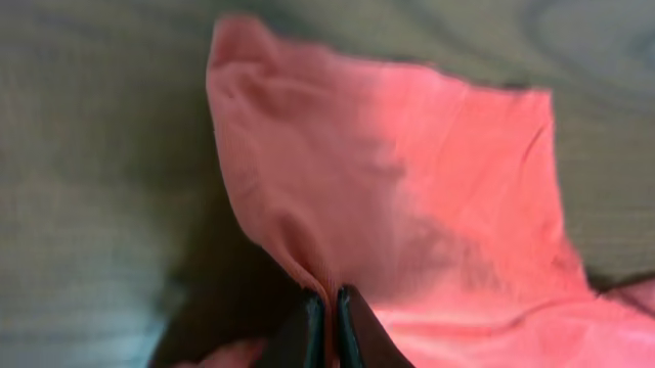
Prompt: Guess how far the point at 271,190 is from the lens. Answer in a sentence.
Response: In camera coordinates, the point at 271,190 has a depth of 14.5 cm.

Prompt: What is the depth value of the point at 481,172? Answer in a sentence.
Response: The photo places the point at 481,172 at a depth of 19.0 cm.

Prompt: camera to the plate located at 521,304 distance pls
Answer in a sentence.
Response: I'd need a view that shows the plate, and this one doesn't.

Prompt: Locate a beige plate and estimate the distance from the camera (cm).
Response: I can't tell, because I don't see any beige plate.

